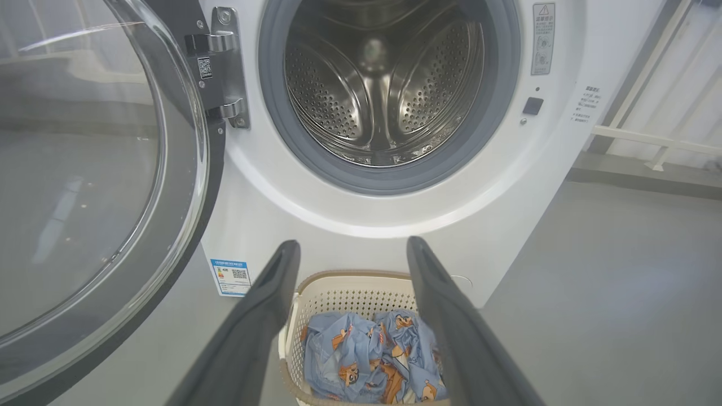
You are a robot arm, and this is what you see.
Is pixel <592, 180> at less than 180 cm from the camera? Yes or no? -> yes
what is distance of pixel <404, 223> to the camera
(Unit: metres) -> about 0.497 m
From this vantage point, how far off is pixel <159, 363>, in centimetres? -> about 47.9 cm
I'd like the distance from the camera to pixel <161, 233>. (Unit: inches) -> about 12.2 in
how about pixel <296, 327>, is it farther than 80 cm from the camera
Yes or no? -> no
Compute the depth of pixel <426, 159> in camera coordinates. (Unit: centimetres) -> about 44.6 cm
